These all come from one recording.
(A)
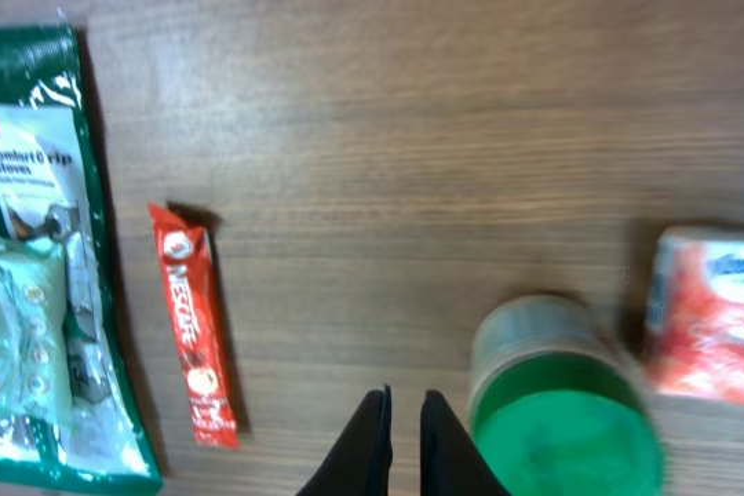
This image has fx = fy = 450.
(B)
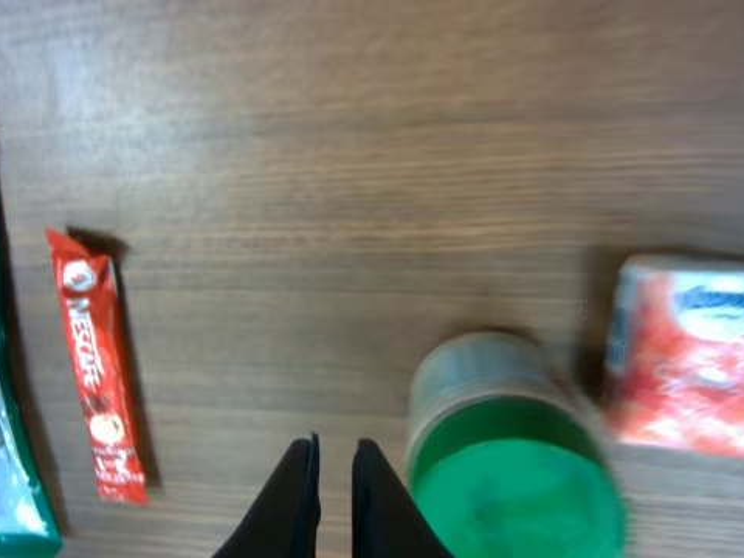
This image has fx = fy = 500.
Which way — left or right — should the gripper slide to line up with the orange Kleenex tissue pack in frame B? right
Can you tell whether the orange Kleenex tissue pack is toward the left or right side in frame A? right
